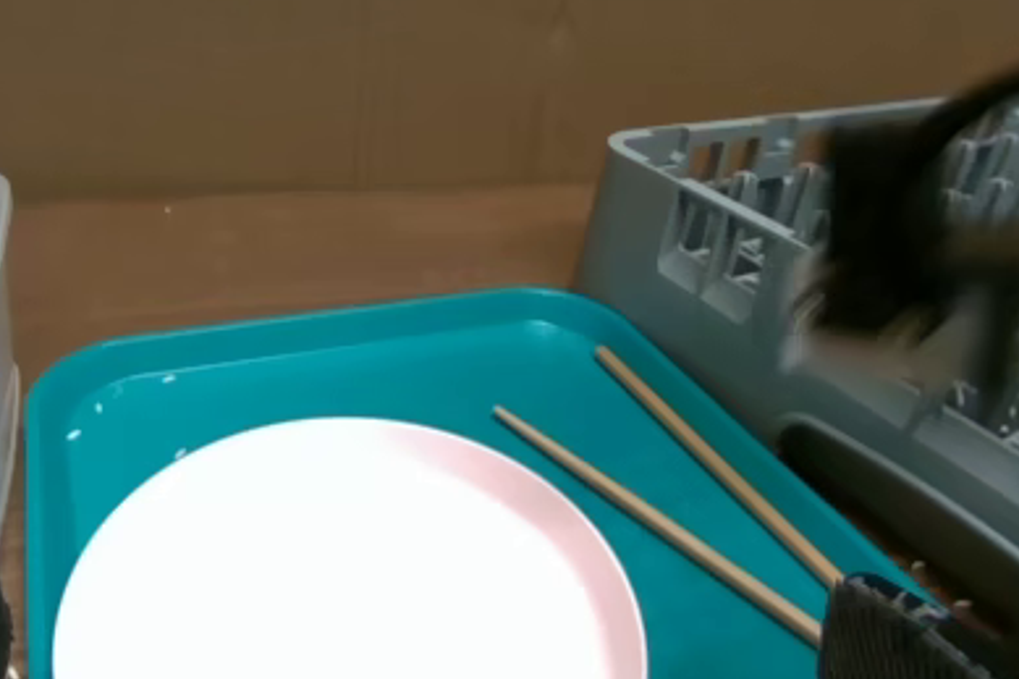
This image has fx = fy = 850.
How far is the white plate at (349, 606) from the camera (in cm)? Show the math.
Actual span ≈ 18.6 cm
Edge pixels: (64, 597), (632, 597)
Span in pixels = 632 − 64 = 568 px
Depth = focal length × actual span / span in pixels = 850 × 18.6 / 568 = 27.8 cm
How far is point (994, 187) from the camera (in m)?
0.66
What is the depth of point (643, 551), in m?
0.34
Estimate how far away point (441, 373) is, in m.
0.43
